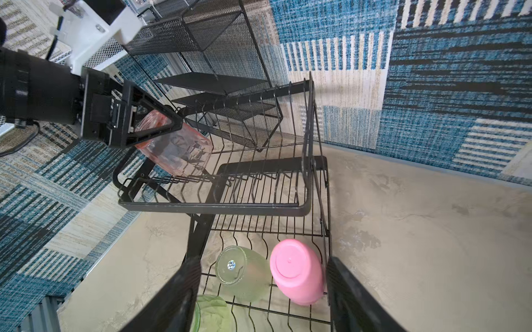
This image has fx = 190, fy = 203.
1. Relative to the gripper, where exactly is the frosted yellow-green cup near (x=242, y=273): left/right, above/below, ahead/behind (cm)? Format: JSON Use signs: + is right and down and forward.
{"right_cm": -2.9, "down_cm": 17.2, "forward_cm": 11.7}
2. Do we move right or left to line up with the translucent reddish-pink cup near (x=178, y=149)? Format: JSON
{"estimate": "left"}
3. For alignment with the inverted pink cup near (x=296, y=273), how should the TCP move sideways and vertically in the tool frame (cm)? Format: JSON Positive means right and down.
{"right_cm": 4.6, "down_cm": 14.4}
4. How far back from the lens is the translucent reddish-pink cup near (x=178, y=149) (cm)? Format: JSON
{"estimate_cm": 28.1}
